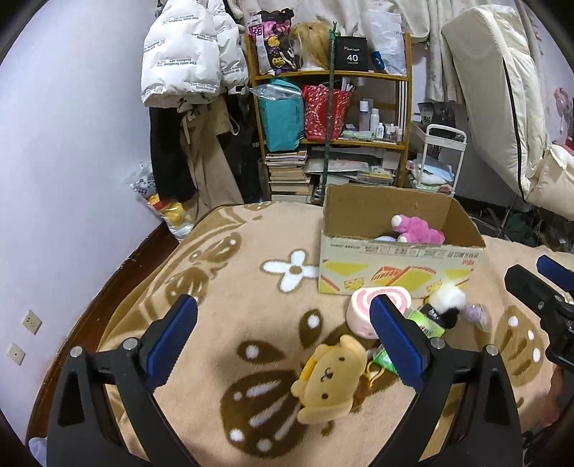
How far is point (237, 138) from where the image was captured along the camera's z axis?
3.485ft

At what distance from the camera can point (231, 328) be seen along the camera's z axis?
0.288m

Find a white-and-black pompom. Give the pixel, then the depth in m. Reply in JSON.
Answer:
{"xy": [447, 302], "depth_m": 0.234}

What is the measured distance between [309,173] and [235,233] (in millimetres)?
718

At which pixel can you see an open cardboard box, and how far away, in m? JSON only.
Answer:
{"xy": [402, 273], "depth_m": 0.263}

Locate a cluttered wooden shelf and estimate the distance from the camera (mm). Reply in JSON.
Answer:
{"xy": [334, 126], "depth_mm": 870}

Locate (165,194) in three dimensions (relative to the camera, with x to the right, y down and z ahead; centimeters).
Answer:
(-56.0, -18.5, 93.0)

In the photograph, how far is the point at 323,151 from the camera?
1.014 meters

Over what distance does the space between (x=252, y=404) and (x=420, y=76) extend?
1.420m

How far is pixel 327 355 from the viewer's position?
22.0cm

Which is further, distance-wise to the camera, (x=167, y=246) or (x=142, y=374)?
(x=167, y=246)

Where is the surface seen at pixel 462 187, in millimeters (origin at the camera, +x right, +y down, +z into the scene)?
(1166, -302, 1069)

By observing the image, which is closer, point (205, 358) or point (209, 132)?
point (205, 358)

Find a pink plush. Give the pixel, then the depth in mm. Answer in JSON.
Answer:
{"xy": [418, 232], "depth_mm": 306}

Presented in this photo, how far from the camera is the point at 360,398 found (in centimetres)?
17.9

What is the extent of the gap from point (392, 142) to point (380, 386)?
0.996m

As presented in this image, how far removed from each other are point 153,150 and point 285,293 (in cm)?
89.3

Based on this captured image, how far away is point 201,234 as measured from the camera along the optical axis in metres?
0.504

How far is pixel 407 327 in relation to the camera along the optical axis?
7.7 centimetres

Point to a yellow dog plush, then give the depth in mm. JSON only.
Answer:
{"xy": [328, 381], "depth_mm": 187}

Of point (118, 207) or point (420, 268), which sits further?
point (118, 207)

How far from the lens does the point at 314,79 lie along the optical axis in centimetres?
79.4

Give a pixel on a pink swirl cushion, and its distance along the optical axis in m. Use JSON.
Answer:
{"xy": [362, 305], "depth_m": 0.243}
